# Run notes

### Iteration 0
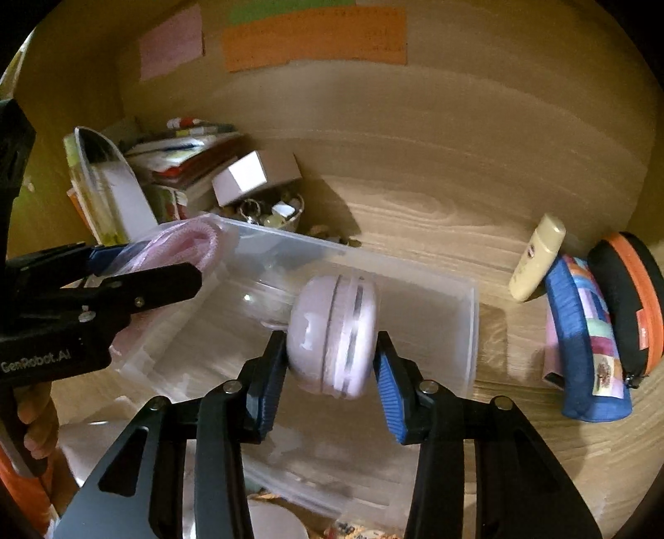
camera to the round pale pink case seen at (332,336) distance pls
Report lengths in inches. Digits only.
4.0
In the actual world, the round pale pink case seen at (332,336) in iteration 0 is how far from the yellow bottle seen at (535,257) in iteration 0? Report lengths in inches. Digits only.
9.1

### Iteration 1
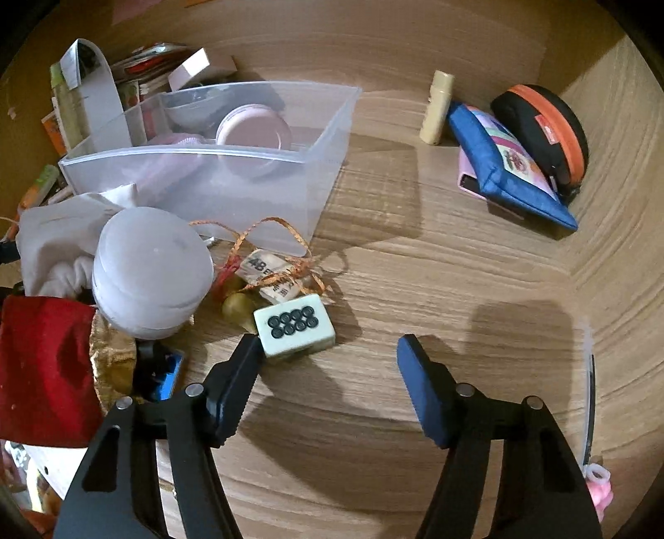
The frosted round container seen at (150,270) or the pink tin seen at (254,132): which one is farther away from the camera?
pink tin
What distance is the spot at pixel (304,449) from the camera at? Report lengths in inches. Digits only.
3.7
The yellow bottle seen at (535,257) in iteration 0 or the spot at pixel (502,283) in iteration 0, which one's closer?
yellow bottle seen at (535,257) in iteration 0
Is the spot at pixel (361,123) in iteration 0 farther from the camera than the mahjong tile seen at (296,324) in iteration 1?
Yes
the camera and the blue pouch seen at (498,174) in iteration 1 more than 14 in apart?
No
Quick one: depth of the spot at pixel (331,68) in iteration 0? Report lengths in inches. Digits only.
7.4
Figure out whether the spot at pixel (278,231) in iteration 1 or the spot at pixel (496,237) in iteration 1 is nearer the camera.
spot at pixel (278,231) in iteration 1
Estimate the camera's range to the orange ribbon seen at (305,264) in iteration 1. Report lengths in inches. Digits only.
5.9
